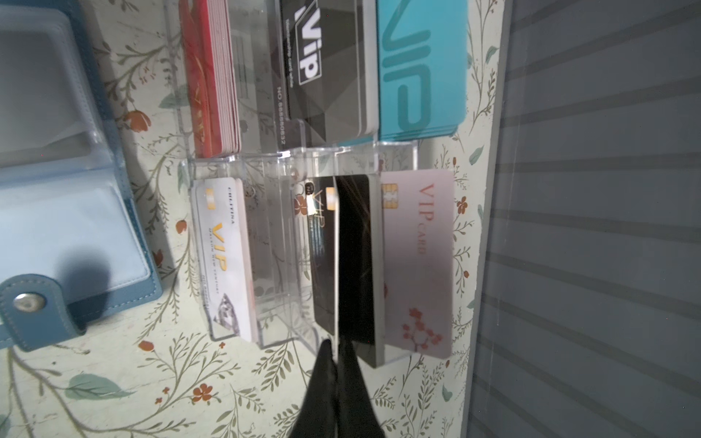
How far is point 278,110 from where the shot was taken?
0.14 m

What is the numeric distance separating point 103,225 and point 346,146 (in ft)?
0.46

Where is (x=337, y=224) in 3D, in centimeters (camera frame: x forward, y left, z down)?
(12.1, 0.0, 0.5)

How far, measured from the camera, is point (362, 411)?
62mm

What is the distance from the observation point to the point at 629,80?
232 millimetres

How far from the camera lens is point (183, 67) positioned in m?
0.15

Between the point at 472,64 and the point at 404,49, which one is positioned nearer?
the point at 404,49

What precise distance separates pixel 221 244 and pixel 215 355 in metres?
0.10

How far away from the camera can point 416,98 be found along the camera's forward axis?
0.11 metres

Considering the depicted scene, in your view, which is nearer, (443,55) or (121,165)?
(443,55)

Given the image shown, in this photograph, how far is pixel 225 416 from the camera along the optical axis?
0.18m

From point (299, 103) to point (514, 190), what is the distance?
0.32 m

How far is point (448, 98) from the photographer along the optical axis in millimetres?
103

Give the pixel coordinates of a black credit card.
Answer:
[354, 257]

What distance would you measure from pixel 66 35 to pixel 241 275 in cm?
14.2

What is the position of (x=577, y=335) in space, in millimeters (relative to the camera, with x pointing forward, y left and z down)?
(261, -255, 121)

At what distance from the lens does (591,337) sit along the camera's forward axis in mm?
252
